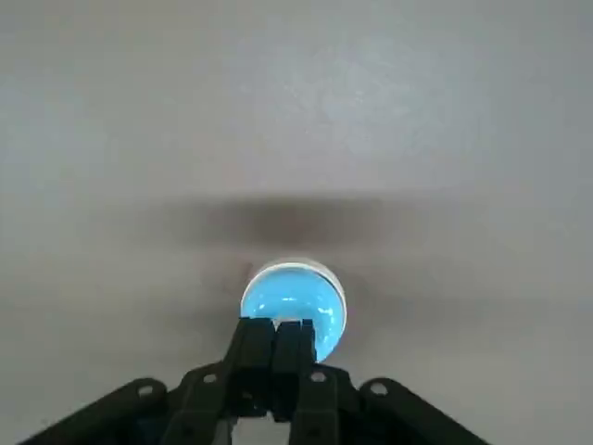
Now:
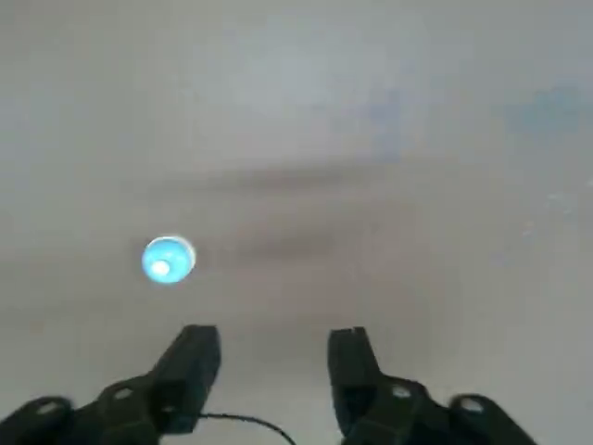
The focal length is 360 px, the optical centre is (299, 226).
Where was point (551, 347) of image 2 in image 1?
out of view
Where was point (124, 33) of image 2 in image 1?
out of view
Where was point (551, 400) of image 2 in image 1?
out of view
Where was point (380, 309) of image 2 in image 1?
out of view
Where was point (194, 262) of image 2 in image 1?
[340, 331]
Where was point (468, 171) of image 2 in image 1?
out of view
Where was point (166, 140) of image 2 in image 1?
[321, 52]
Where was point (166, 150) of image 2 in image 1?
[317, 76]
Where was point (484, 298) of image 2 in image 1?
out of view
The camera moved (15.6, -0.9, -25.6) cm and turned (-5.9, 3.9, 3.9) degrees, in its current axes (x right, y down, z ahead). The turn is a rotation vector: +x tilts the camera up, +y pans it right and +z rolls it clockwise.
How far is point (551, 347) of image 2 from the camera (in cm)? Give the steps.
Match in image 1: out of view, so can't triangulate
Depth: about 54.3 cm
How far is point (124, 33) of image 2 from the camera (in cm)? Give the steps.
Match in image 1: out of view, so can't triangulate
Depth: about 40.7 cm
